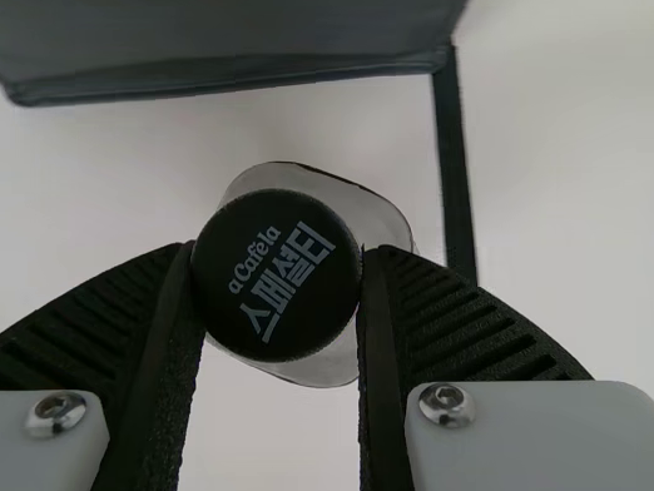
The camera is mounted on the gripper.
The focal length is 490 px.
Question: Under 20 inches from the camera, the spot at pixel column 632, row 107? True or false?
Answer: true

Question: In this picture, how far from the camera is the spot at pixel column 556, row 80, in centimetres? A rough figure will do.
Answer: 33 centimetres

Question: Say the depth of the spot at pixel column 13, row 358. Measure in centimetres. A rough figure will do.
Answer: 8 centimetres

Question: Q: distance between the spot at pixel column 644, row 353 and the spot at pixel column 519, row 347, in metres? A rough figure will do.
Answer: 0.28 metres

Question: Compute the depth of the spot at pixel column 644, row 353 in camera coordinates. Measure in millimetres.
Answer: 305 millimetres

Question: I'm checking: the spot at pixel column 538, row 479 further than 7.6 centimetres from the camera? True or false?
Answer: false

